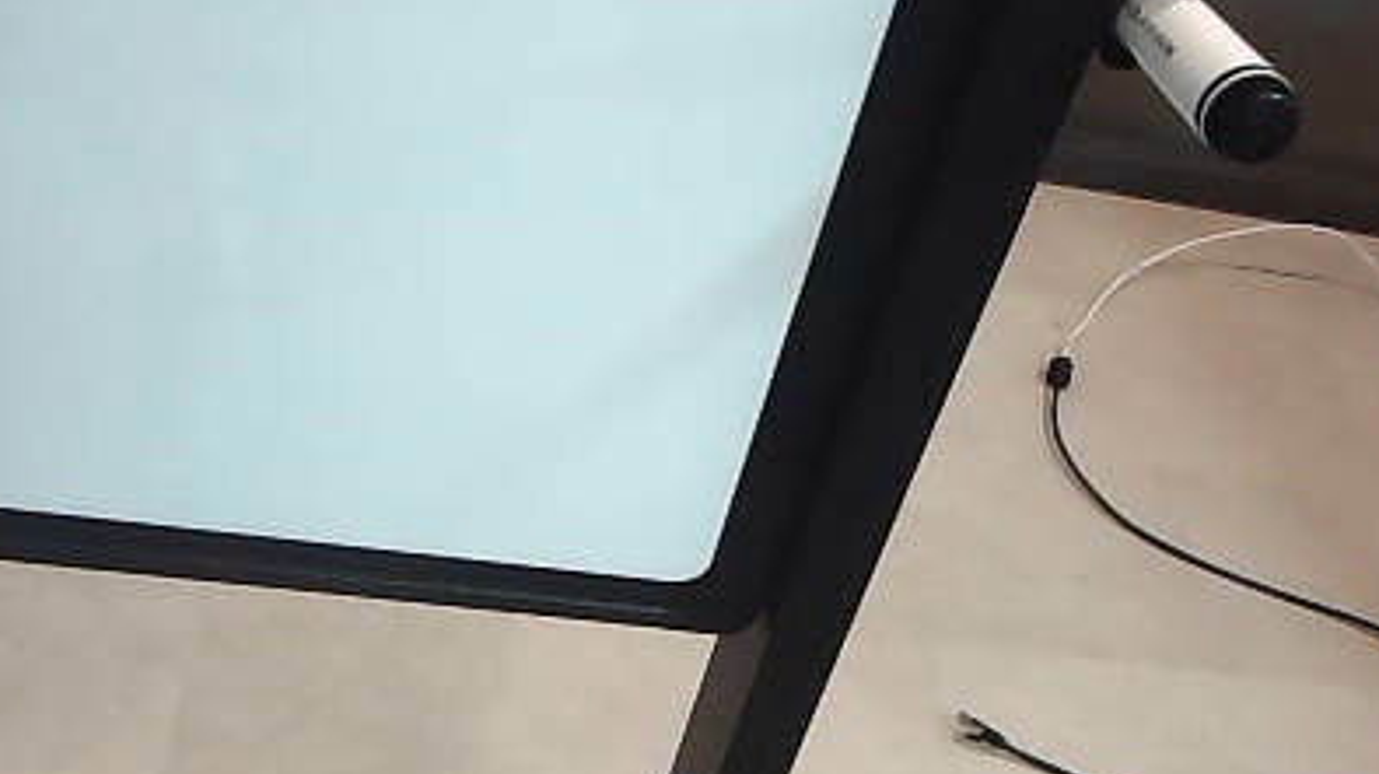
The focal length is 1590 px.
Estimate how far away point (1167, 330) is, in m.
1.987
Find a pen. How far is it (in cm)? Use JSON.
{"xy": [1202, 57], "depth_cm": 27.4}
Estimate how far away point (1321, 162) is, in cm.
233.4
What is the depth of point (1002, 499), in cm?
162.8
